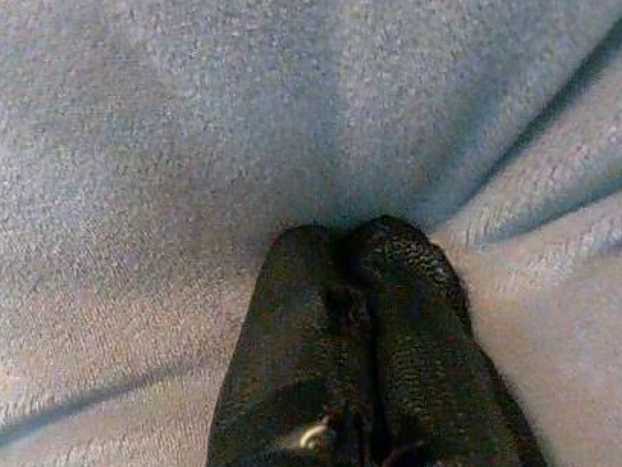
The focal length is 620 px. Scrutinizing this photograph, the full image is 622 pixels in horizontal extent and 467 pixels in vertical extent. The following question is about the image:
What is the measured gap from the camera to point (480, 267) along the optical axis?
0.09m

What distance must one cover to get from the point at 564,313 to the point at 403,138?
1.17 inches

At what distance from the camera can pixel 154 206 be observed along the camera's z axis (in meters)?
0.08

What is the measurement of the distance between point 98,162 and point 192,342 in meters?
0.03

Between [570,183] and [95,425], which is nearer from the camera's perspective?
[570,183]

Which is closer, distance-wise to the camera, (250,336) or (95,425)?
(250,336)

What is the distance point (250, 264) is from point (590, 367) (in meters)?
0.05

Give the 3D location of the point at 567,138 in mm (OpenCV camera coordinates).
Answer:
(29, -11, 71)

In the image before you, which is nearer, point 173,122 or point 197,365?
point 173,122

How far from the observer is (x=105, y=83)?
0.234 feet

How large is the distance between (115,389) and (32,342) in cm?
1.5

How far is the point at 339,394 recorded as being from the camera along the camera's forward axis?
0.06m

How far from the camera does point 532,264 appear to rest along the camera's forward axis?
0.262ft

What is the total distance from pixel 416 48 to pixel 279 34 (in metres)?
0.01

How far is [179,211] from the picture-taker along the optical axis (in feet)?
0.28

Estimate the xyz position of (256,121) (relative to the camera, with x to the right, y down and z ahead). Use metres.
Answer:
(-0.007, -0.013, 0.074)

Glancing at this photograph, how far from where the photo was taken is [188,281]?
0.303ft

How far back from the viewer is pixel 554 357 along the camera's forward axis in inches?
3.05

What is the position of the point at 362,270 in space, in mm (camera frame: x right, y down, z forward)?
(7, 5, 82)

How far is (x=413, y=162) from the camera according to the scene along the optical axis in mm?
77

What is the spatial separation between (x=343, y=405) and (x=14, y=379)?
2.53 inches
